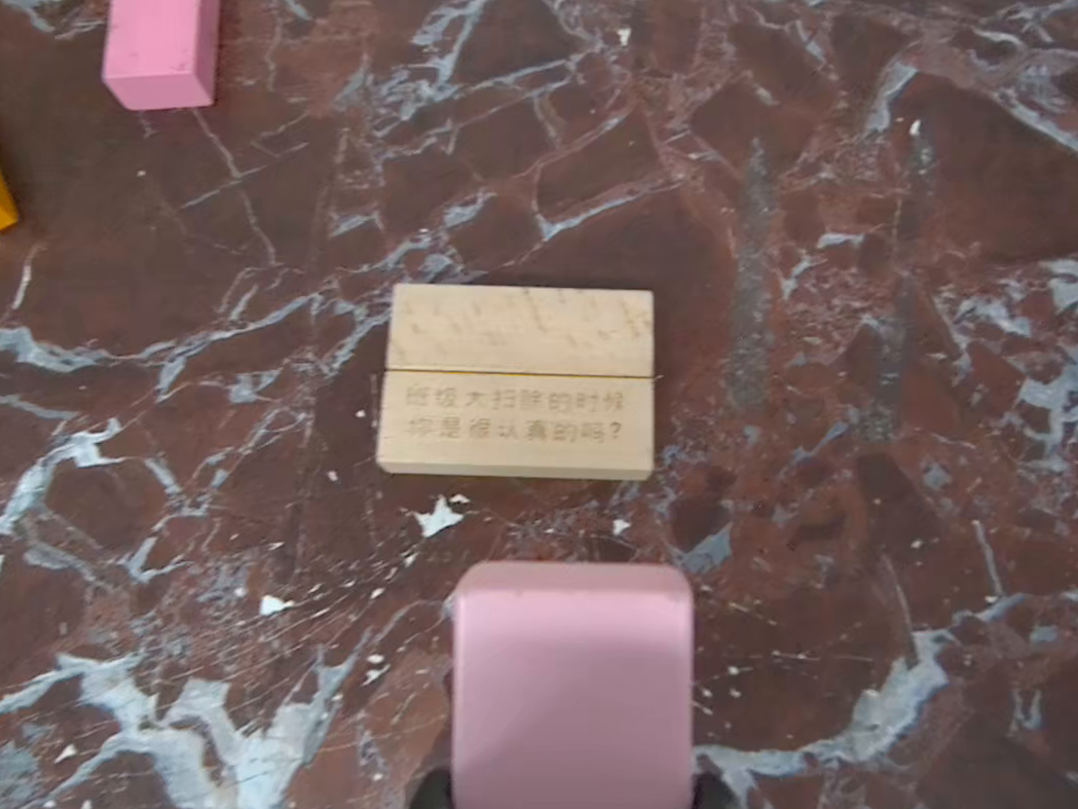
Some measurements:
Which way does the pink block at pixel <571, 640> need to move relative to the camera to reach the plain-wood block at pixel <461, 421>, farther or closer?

farther

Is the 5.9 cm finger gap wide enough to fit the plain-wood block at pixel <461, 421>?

yes

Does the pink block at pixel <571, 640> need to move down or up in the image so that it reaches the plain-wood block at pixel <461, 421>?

up

